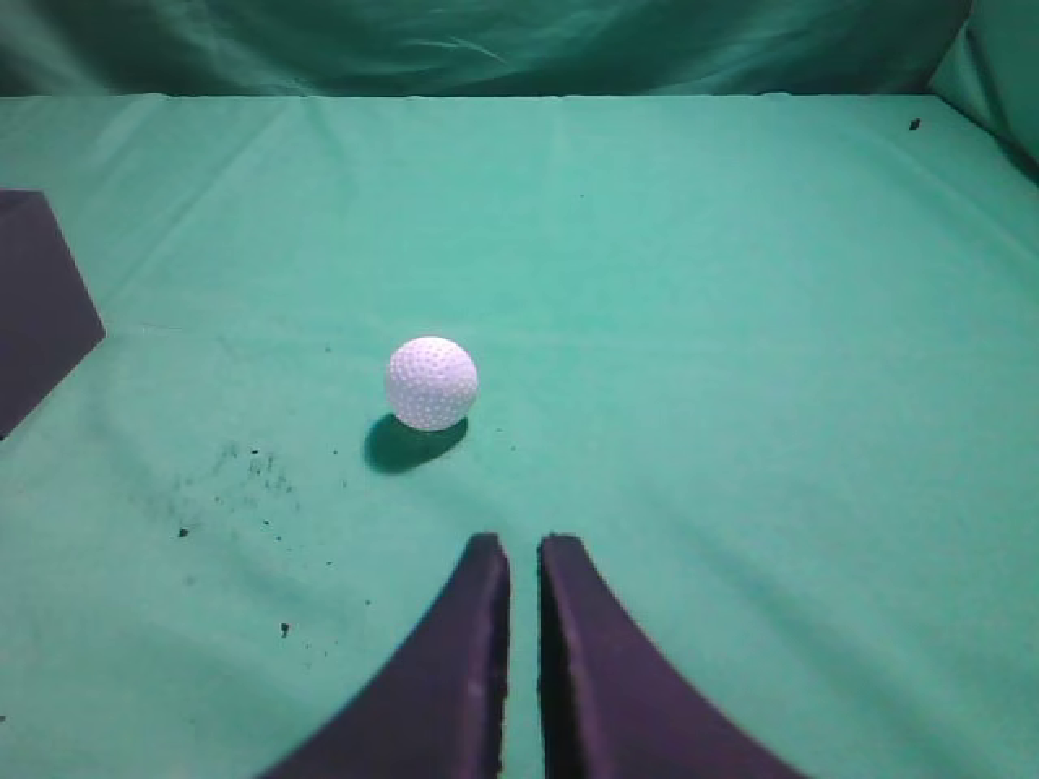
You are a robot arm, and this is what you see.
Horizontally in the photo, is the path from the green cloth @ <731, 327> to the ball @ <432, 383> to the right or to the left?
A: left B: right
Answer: A
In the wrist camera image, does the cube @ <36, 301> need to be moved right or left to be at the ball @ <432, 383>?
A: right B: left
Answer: A
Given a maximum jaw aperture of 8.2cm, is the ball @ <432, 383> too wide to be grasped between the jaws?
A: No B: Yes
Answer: A
